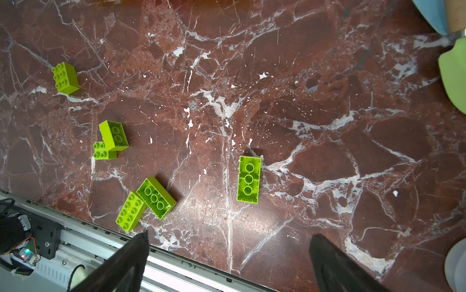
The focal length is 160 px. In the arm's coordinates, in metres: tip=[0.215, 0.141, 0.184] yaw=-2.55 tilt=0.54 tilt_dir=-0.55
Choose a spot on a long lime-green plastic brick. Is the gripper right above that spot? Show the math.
Long lime-green plastic brick: at (102, 154)
Where the gripper would land: (250, 184)
Error right in the image ≈ -0.273 m
Error up in the image ≈ 0.042 m
Image right, in the arm's axes = (cos(yaw), sin(yaw)) = (cos(-2.55), sin(-2.55)) = (-0.830, -0.558)
Image up, in the arm's axes = (-sin(yaw), cos(yaw)) = (0.558, -0.830)
Move = error right × image right + error up × image up = -0.273 × (-0.830, -0.558) + 0.042 × (0.558, -0.830) = (0.250, 0.117) m
Target = tip + move = (0.215, 0.141) + (0.250, 0.117) = (0.465, 0.258) m
Length of the move = √(0.250² + 0.117²) = 0.276 m
Lined up (within 0.02 m)? 0.276 ≥ 0.02, so no
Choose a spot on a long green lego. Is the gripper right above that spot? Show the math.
Long green lego: at (250, 163)
Where the gripper would land: (250, 184)
Error right in the image ≈ -0.001 m
Error up in the image ≈ 0.029 m
Image right, in the arm's axes = (cos(yaw), sin(yaw)) = (cos(-2.55), sin(-2.55)) = (-0.830, -0.558)
Image up, in the arm's axes = (-sin(yaw), cos(yaw)) = (0.558, -0.830)
Move = error right × image right + error up × image up = -0.001 × (-0.830, -0.558) + 0.029 × (0.558, -0.830) = (0.017, -0.024) m
Target = tip + move = (0.215, 0.141) + (0.017, -0.024) = (0.232, 0.117) m
Length of the move = √(0.017² + (-0.024)²) = 0.029 m
Lined up (within 0.02 m)? 0.029 ≥ 0.02, so no
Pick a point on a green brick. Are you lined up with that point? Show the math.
Green brick: at (156, 197)
Where the gripper would land: (250, 184)
Error right in the image ≈ -0.160 m
Error up in the image ≈ -0.025 m
Image right, in the arm's axes = (cos(yaw), sin(yaw)) = (cos(-2.55), sin(-2.55)) = (-0.830, -0.558)
Image up, in the arm's axes = (-sin(yaw), cos(yaw)) = (0.558, -0.830)
Move = error right × image right + error up × image up = -0.160 × (-0.830, -0.558) + (-0.025) × (0.558, -0.830) = (0.119, 0.110) m
Target = tip + move = (0.215, 0.141) + (0.119, 0.110) = (0.334, 0.251) m
Length of the move = √(0.119² + 0.110²) = 0.162 m
Lined up (within 0.02 m)? 0.162 ≥ 0.02, so no
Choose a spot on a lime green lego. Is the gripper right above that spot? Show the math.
Lime green lego: at (67, 85)
Where the gripper would land: (250, 184)
Error right in the image ≈ -0.359 m
Error up in the image ≈ 0.170 m
Image right, in the arm's axes = (cos(yaw), sin(yaw)) = (cos(-2.55), sin(-2.55)) = (-0.830, -0.558)
Image up, in the arm's axes = (-sin(yaw), cos(yaw)) = (0.558, -0.830)
Move = error right × image right + error up × image up = -0.359 × (-0.830, -0.558) + 0.170 × (0.558, -0.830) = (0.393, 0.059) m
Target = tip + move = (0.215, 0.141) + (0.393, 0.059) = (0.608, 0.200) m
Length of the move = √(0.393² + 0.059²) = 0.397 m
Lined up (within 0.02 m)? 0.397 ≥ 0.02, so no
